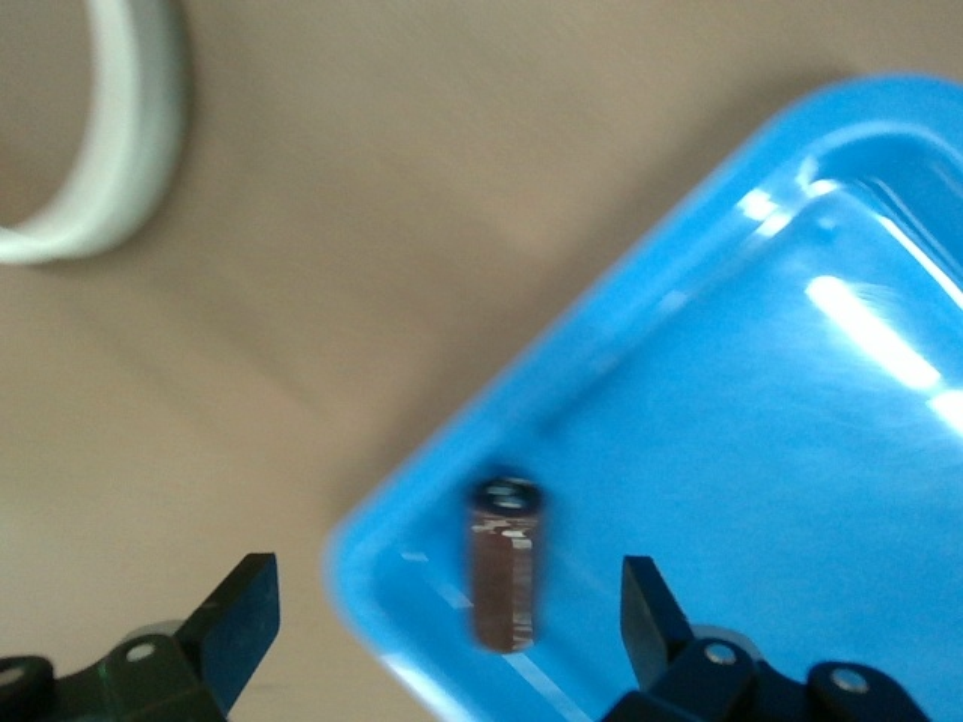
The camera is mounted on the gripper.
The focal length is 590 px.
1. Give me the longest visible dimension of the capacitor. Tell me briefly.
Looks like 63 millimeters.
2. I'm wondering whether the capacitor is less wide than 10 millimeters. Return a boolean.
false
